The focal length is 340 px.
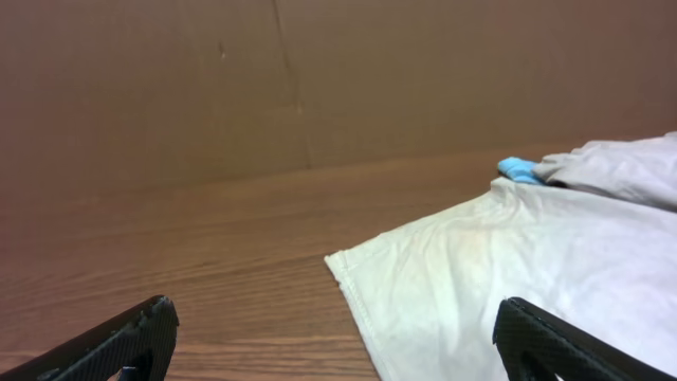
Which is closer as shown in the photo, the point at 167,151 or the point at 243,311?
the point at 243,311

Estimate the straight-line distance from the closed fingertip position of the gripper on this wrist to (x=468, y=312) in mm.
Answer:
222

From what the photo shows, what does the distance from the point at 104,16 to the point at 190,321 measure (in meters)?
0.492

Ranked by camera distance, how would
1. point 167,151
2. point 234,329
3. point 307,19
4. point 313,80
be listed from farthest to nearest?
point 167,151
point 313,80
point 307,19
point 234,329

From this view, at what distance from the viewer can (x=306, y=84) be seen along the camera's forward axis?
56.6cm

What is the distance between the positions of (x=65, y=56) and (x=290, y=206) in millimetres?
454

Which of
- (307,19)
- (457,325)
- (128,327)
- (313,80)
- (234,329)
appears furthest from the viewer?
(313,80)

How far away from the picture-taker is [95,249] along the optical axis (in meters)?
0.509

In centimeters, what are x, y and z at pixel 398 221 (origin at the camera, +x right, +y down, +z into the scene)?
(8.1, 4.2, 44.2)

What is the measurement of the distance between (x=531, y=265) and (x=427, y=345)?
0.372ft

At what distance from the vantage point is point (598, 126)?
1.880ft

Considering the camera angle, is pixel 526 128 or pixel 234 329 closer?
pixel 234 329

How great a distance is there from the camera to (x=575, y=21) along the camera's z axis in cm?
50.4

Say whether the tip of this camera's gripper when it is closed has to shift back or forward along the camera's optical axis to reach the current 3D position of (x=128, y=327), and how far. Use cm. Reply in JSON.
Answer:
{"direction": "back", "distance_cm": 2.1}

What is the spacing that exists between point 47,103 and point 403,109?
0.629 meters

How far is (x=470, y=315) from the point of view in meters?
0.275

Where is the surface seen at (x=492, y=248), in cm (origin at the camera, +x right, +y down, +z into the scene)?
(14.7, 5.5, 32.0)

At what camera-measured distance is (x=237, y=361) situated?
29.5 centimetres

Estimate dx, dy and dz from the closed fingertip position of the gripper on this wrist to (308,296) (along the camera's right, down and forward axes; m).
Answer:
(-0.028, 0.075, 0.256)

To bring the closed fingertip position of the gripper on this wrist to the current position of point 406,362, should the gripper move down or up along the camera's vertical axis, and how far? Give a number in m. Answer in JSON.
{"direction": "down", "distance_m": 0.102}

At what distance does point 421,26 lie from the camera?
1.696 feet

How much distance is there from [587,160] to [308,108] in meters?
0.402

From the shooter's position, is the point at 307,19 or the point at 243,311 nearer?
the point at 243,311

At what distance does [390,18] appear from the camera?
513 mm

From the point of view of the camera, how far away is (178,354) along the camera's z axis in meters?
0.313

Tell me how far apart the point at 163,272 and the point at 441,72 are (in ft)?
1.630

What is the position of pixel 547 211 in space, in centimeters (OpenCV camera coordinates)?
(22.0, 2.3, 35.4)
